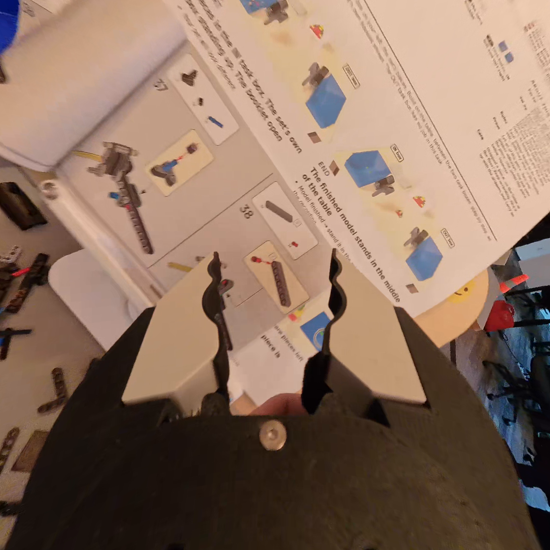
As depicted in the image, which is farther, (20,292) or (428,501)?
(20,292)

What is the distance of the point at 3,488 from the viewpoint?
0.216 m

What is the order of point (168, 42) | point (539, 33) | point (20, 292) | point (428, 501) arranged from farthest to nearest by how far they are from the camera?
point (20, 292) > point (539, 33) > point (168, 42) > point (428, 501)

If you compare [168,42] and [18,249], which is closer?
[168,42]

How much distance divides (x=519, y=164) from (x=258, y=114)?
201 mm

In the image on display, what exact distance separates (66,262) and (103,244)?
0.187 m

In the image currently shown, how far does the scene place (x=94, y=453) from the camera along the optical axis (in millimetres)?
50

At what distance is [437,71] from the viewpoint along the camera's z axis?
0.525 ft

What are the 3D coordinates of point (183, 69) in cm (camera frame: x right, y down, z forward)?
(-5.9, -13.3, 15.0)

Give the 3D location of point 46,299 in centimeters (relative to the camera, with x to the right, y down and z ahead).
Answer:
(-26.5, 2.9, 27.0)

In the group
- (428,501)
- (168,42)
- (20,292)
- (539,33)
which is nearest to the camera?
(428,501)

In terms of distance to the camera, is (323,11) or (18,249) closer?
(323,11)

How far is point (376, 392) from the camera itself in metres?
0.061

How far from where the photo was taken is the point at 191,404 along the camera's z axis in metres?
0.066

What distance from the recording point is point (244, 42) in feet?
0.497

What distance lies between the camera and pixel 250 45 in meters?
0.152

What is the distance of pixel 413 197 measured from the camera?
0.548 ft

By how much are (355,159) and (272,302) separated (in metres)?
0.119

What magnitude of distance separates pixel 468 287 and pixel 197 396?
0.209m

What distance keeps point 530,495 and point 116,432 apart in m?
3.988

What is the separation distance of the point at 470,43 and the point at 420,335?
224mm

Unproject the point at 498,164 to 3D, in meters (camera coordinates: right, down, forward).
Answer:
(0.168, -0.082, 0.172)

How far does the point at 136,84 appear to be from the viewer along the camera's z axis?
0.150m
